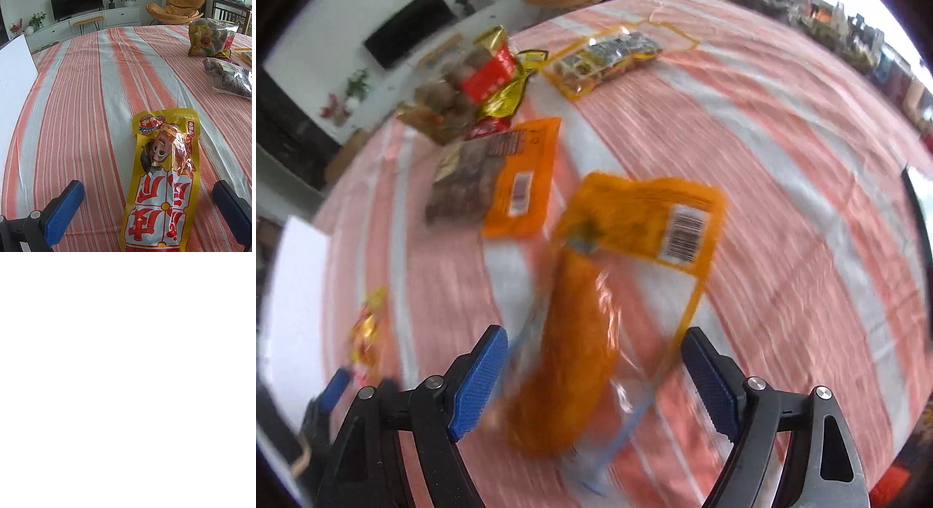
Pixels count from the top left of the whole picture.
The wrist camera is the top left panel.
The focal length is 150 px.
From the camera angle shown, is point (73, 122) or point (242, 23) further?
point (242, 23)

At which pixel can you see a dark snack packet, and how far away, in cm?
[236, 79], 16.7 cm

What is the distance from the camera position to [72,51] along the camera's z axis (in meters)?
0.328

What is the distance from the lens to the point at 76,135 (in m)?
0.154

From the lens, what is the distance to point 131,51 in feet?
0.911

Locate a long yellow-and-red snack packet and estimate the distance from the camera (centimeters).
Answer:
[165,198], 8.3 centimeters

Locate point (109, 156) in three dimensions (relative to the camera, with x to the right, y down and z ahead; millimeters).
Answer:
(-15, 27, 133)

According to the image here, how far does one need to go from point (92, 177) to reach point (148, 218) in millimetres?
62

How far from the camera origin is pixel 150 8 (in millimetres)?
1500

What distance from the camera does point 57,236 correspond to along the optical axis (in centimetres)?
6.3

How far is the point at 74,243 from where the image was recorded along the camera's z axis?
0.282ft

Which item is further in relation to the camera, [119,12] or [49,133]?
[119,12]

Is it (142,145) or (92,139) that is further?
(92,139)

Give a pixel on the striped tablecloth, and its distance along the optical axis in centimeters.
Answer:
(95, 87), 20.7 centimeters

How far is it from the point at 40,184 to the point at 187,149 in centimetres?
13.7

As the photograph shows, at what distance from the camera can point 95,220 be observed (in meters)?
0.098

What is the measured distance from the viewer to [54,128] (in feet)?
0.541

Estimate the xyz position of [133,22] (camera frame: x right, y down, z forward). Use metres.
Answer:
(0.062, -1.802, 2.203)

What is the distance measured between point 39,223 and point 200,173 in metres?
0.122

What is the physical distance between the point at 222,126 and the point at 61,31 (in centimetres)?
285.6
